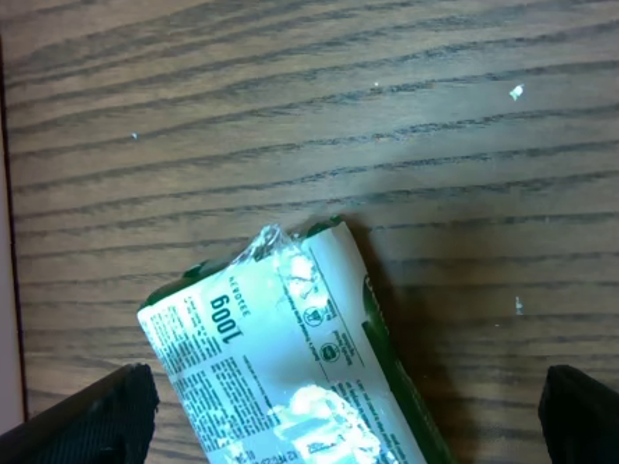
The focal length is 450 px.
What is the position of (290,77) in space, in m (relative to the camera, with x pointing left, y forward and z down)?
(0.005, 0.131, -0.045)

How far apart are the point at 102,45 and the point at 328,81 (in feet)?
0.24

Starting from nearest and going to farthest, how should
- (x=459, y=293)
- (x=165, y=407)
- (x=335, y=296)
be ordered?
(x=335, y=296), (x=459, y=293), (x=165, y=407)

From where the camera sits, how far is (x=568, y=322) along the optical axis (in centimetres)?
11.8

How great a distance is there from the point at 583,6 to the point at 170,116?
12.0 cm

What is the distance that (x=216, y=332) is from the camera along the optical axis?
109 millimetres

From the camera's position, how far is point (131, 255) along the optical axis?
146 millimetres

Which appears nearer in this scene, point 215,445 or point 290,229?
point 215,445

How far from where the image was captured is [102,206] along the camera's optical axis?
148 mm

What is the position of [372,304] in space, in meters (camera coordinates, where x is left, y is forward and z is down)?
(-0.015, 0.108, 0.017)

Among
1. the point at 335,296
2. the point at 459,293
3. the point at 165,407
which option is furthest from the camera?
the point at 165,407

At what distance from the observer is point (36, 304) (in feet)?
0.51

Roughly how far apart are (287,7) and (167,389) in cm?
12.2

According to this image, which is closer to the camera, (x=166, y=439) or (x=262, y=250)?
(x=262, y=250)

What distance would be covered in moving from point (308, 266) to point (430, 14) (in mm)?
78

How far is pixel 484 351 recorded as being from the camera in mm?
123

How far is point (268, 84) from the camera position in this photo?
0.435ft

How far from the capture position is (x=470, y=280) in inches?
4.85

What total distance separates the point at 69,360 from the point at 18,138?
0.07 meters

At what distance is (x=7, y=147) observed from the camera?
15.4cm

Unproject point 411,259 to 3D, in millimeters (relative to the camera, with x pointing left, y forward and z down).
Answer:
(-29, 126, 8)

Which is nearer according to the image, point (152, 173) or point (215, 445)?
point (215, 445)

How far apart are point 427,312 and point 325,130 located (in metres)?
0.06
